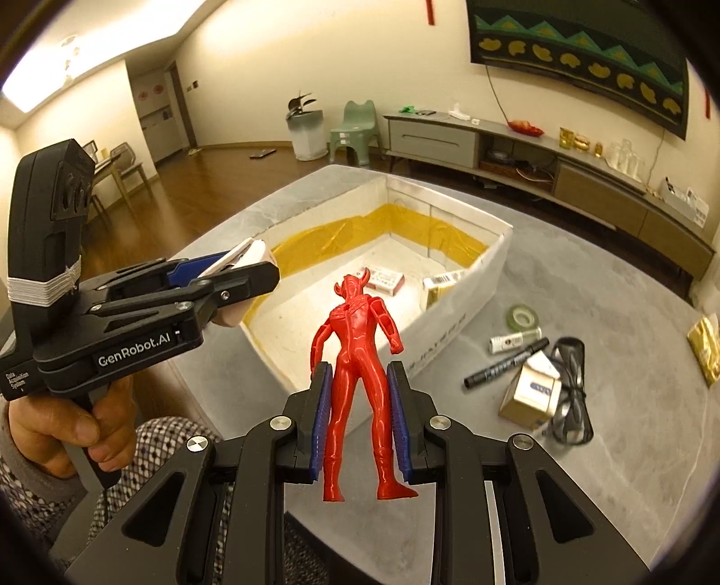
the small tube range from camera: 0.31 metres
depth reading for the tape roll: 0.34 metres
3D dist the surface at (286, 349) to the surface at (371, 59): 2.21 metres
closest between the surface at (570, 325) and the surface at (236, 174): The surface at (570, 325)
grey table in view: Yes
